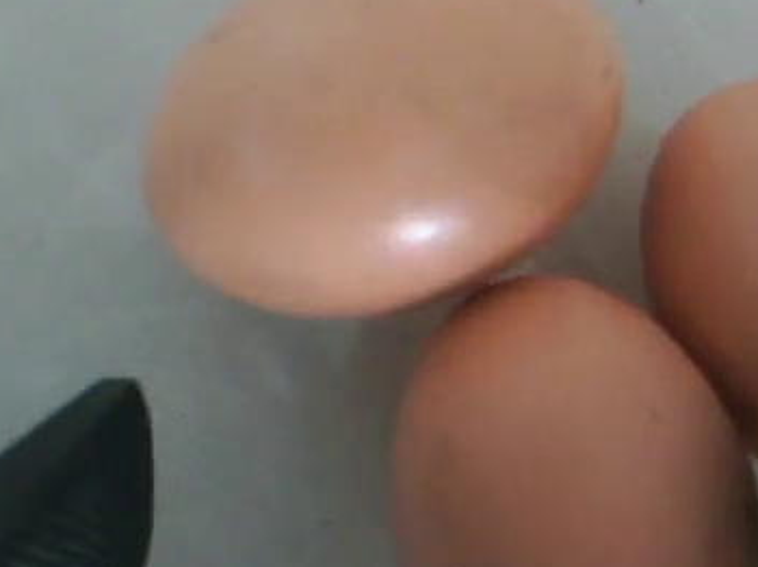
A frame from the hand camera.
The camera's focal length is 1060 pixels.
Verify: TCP axis passes within 2.2 cm of the brown egg seen at column 397, row 117. (Y/N)
=> N
